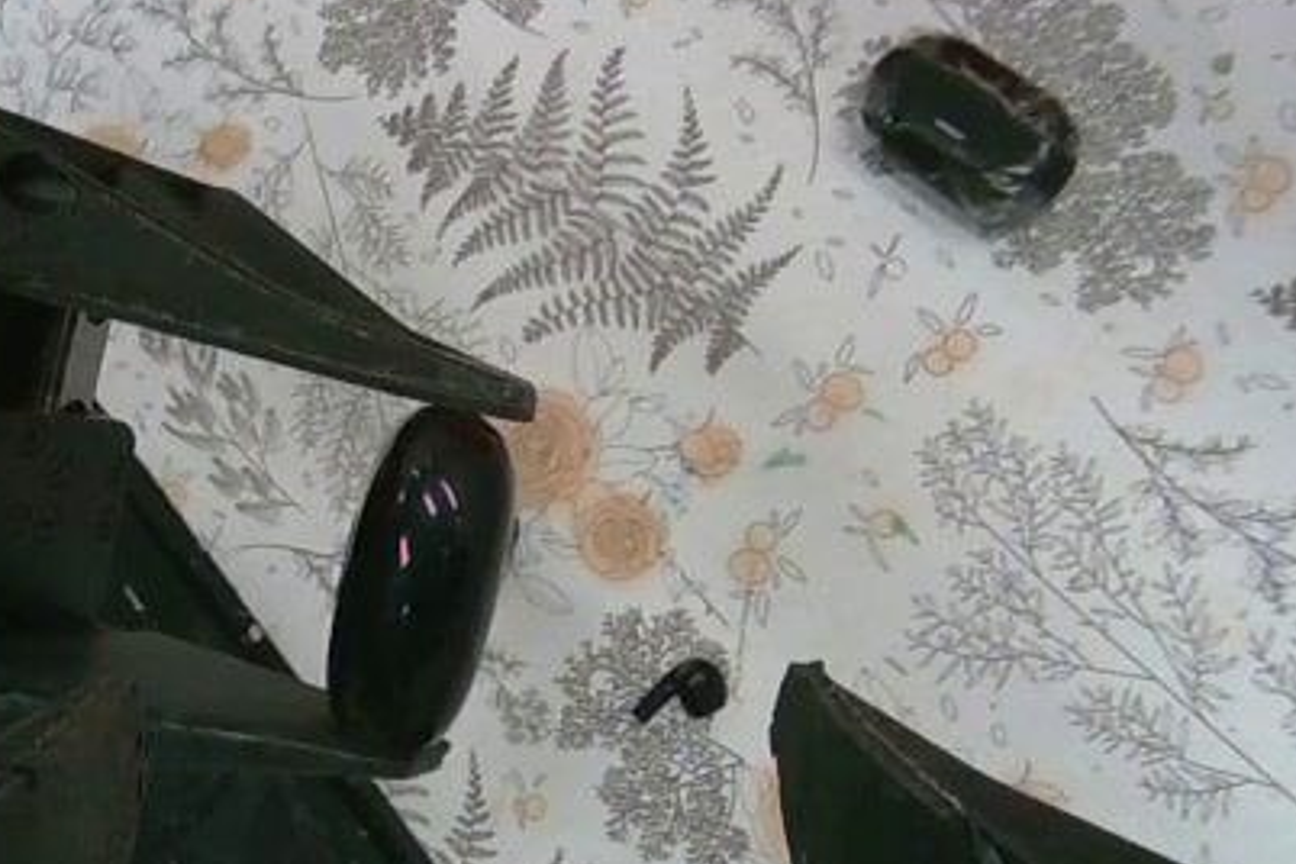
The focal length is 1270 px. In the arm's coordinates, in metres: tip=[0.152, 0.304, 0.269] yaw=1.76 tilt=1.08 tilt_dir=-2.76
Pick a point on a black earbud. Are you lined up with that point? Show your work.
Black earbud: at (697, 685)
Where the gripper would land if lowered straight down: (752, 737)
Error right in the image ≈ -0.015 m
Error up in the image ≈ 0.016 m
Image right, in the arm's axes = (cos(yaw), sin(yaw)) = (cos(1.76), sin(1.76)) = (-0.188, 0.982)
Image up, in the arm's axes = (-sin(yaw), cos(yaw)) = (-0.982, -0.188)
Move = error right × image right + error up × image up = -0.015 × (-0.188, 0.982) + 0.016 × (-0.982, -0.188) = (-0.013, -0.018) m
Target = tip + move = (0.152, 0.304) + (-0.013, -0.018) = (0.139, 0.286) m
Length of the move = √((-0.013)² + (-0.018)²) = 0.022 m
Lined up (within 0.02 m)? 0.022 ≥ 0.02, so no
